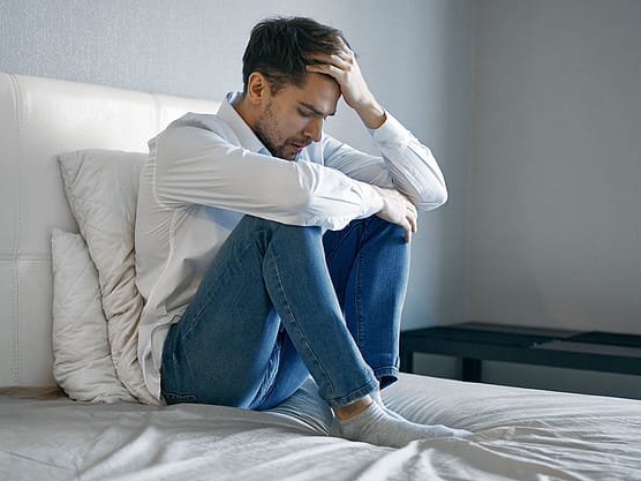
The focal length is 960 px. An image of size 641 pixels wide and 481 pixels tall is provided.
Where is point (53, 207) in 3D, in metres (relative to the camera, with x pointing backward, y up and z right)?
(-1.91, 0.07, -0.53)

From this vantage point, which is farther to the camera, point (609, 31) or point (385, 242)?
point (609, 31)

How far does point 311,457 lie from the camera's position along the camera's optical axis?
4.60 feet

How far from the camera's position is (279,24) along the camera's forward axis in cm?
188

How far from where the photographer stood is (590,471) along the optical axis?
4.37 feet

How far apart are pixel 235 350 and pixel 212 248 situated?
9.1 inches

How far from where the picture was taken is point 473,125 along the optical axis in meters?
3.78

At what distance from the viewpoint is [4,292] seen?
1.81 m

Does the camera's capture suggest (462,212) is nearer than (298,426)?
No

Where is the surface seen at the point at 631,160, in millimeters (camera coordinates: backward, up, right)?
(-3415, 282, 1100)

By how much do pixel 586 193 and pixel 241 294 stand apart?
2.21m

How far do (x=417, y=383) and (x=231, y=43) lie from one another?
114 centimetres

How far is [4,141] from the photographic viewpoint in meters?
1.82

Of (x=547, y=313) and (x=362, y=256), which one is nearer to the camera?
(x=362, y=256)

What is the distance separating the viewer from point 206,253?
5.85 ft

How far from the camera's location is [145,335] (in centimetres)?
179

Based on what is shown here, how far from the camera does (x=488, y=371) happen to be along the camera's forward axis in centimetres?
371

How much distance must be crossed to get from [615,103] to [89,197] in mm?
2199

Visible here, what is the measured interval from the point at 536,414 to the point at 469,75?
2.23m

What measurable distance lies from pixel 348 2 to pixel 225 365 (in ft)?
5.78

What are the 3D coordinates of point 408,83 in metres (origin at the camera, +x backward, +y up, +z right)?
(-3.41, 0.56, 0.31)
